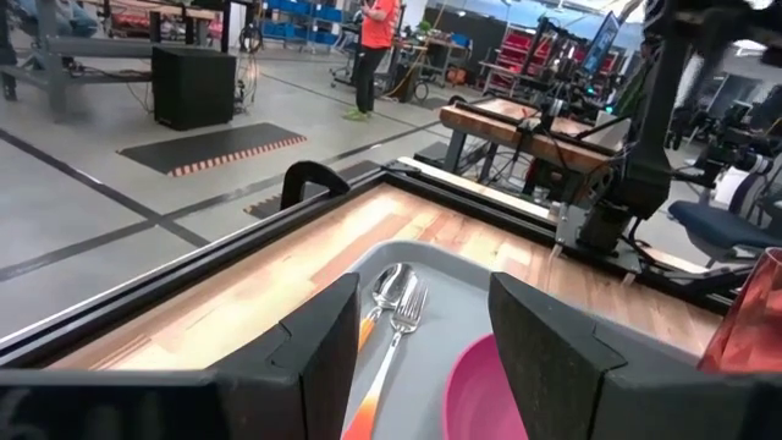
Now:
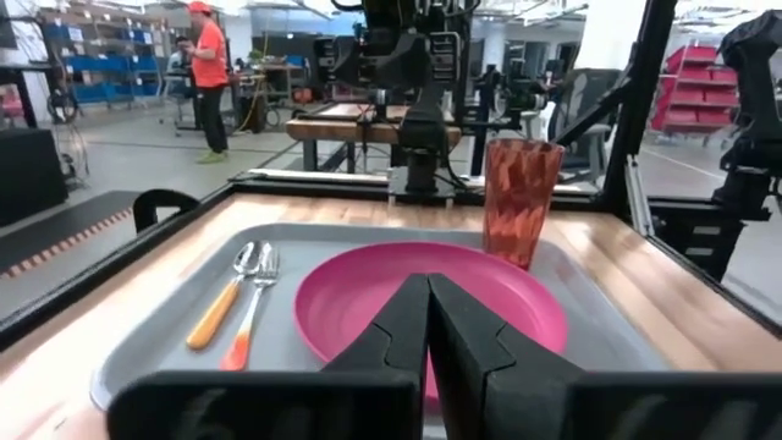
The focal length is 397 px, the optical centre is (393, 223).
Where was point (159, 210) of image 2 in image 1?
[308, 185]
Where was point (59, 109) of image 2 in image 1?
[247, 39]
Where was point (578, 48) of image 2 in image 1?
out of view
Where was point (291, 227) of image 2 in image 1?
[442, 256]
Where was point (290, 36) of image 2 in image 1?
[462, 13]
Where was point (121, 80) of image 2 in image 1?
[301, 23]
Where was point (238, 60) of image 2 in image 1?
[407, 28]
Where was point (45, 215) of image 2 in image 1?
[211, 130]
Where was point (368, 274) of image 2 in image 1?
hidden
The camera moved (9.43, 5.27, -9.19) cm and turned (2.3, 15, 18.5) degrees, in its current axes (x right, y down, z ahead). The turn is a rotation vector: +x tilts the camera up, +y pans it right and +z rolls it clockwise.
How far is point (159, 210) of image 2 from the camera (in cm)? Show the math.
Match in image 1: (308, 185)
Lens distortion: small
Without the rotation = (308, 185) rotated by (-2.3, -15, -18.5) degrees = (186, 247)
Shift in y = 247 − 210 = 37 px
Pixels from centre = 247 − 223 = 24 px
Depth = (focal length × move down − pixels from centre × move ahead) ÷ shift = (397 × 5.27 − 24 × (-9.19)) ÷ 37 = (2092.19 − (-220.56)) ÷ 37 = 2312.75 ÷ 37 = 62.5 cm
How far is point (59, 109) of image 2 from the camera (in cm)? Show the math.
Match in image 1: (247, 39)
Lens distortion: small
Without the rotation = (247, 39) rotated by (-2.3, -15, -18.5) degrees = (58, 111)
Shift in y = 111 − 109 = 2 px, too small to triangulate
Estimated depth ≈ 372.6 cm
